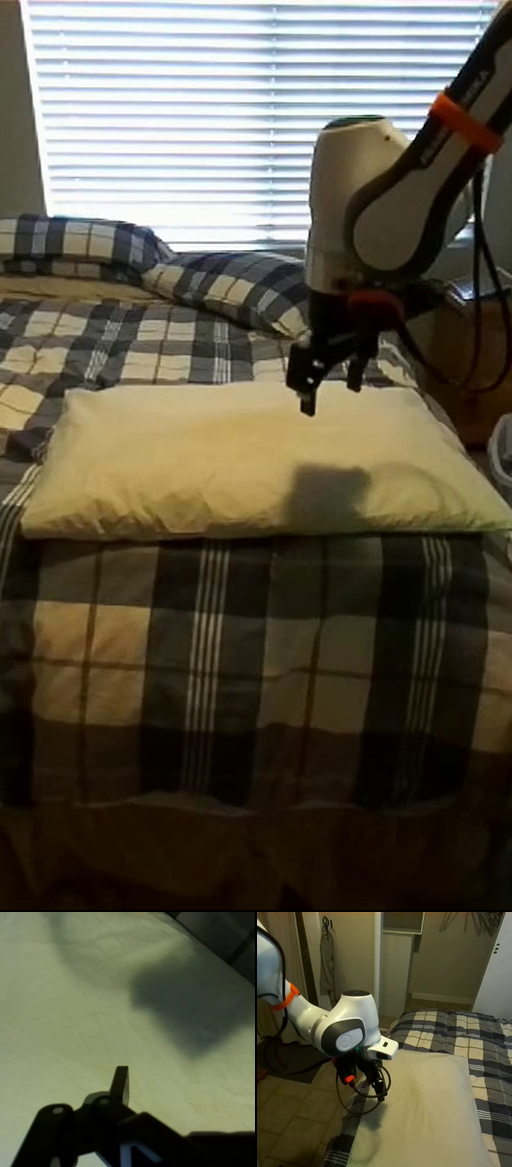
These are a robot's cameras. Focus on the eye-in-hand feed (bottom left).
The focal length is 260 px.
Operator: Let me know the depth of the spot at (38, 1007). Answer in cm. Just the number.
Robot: 30
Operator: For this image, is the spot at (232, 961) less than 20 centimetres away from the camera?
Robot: no
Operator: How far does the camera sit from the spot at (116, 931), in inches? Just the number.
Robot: 11
